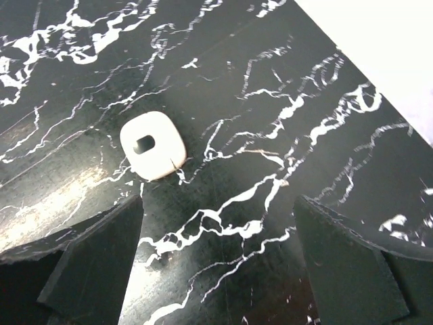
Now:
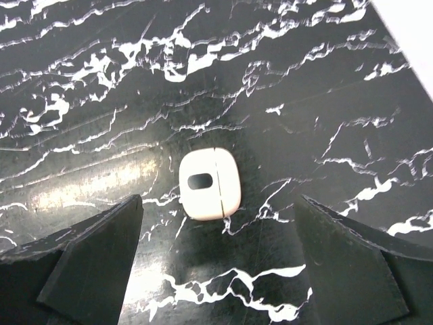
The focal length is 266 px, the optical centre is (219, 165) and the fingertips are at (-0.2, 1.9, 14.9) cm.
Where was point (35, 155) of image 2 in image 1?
out of view
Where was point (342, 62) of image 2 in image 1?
[235, 6]
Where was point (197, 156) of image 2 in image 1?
[133, 123]
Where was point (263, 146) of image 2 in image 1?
[190, 99]
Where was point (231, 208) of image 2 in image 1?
[180, 161]
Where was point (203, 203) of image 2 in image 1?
[153, 164]
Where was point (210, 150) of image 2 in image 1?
[143, 115]
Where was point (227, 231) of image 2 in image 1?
[183, 181]
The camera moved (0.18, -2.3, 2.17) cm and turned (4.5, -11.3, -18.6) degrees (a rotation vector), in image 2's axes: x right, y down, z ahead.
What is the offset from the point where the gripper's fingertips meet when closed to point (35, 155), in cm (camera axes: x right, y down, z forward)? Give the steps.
Same point in image 1: out of view, so can't triangulate
Depth by eye ≈ 23.0 cm
Right of the camera ≈ -16.1 cm
Down from the camera ≈ -0.9 cm
Offset = (right, down, depth) − fingertips = (-16.1, -0.9, 23.0) − (-0.2, 1.9, 14.9) = (-15.9, -2.8, 8.1) cm
If I closed now, would that point be between the fingertips? no
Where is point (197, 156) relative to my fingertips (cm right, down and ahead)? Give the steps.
Same point in image 1: (133, 123)
Lens distortion: small
With the camera's turn undone = (133, 123) rotated by (-4.5, 11.3, 18.6) degrees = (201, 129)
Shift in y = 129 − 156 = -27 px
Pixels from centre = 129 − 165 = -36 px
Depth = (focal length × move down − pixels from centre × move ahead) ÷ shift = (266 × (-2.3) − (-36) × 2.17) ÷ (-27) = (-611.8 − (-78.12)) ÷ (-27) = -533.68 ÷ (-27) = 19.8 cm
Right of the camera = (x − centre x) × depth ÷ focal length = (197 − 219) × 19.8 ÷ 266 = -1.6 cm
Down from the camera = (y − centre y) × depth ÷ focal length = (156 − 165) × 19.8 ÷ 266 = -0.7 cm
Offset = (right, down, depth) − fingertips = (-1.6, -0.7, 19.8) − (-0.2, 1.9, 14.9) = (-1.4, -2.6, 4.9) cm
If I closed now, would that point be between the fingertips? no
